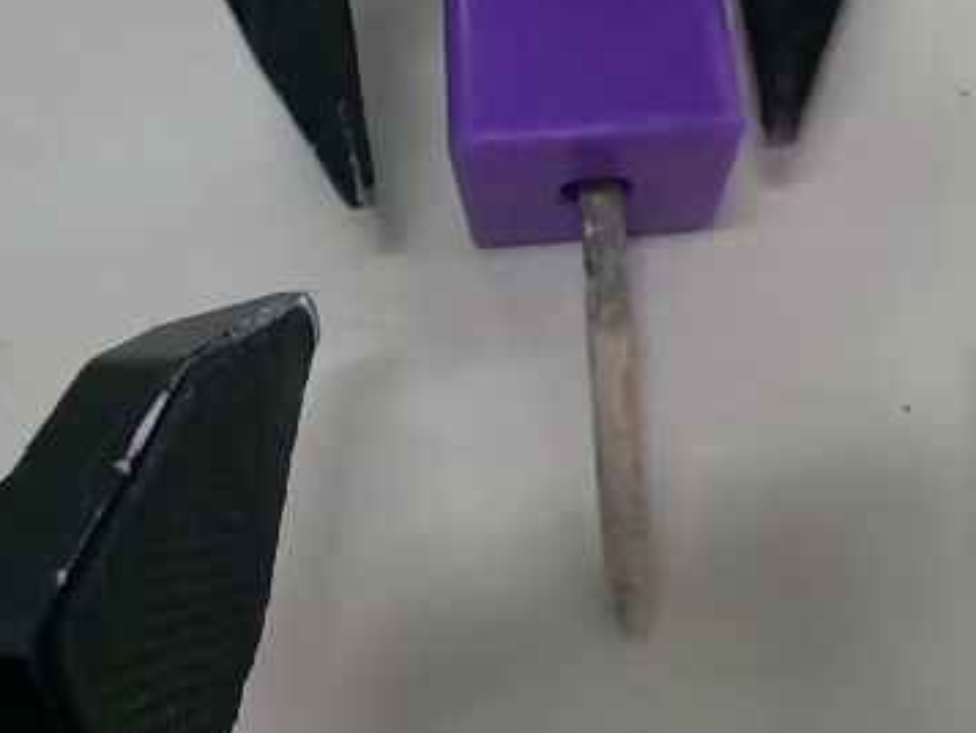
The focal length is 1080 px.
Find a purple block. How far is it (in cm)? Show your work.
Location: (591, 56)
Edges: (449, 77), (733, 54)
Apparent size = √((733 − 449)² + (77 − 54)²) = 285 px
Physical size ≈ 2.8 cm
Distance from the camera = focal length × physical size / apparent size = 1080 × 2.8 / 285 = 10.6 cm
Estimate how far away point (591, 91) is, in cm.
10.4
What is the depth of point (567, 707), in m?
0.11
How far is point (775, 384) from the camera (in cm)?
11.8
